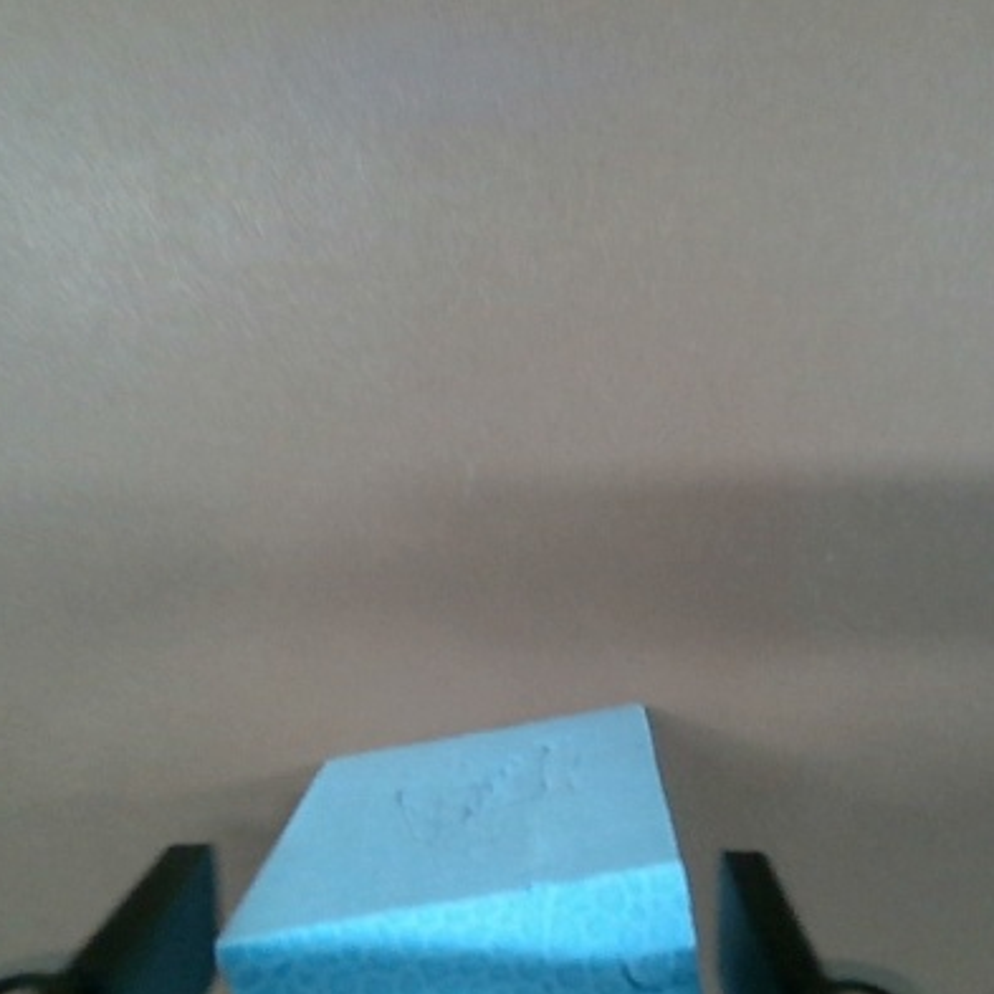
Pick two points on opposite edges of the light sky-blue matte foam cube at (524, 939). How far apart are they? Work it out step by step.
True span ≈ 5.7 cm
Edges: (232, 992), (688, 910)
Span in pixels = √((688 − 232)² + (992 − 910)²) = 463 px
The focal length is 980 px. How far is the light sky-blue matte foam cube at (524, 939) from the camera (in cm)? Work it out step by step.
Distance from the camera = focal length × true span ÷ span in pixels = 980 × 5.7 ÷ 463 = 12.1 cm
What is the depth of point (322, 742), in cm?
18.0
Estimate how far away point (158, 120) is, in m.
0.164
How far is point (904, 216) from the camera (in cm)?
16.5
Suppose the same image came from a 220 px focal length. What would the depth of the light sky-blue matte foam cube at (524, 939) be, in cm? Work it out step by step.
Distance from the camera = focal length × true span ÷ span in pixels = 220 × 5.7 ÷ 463 = 2.7 cm
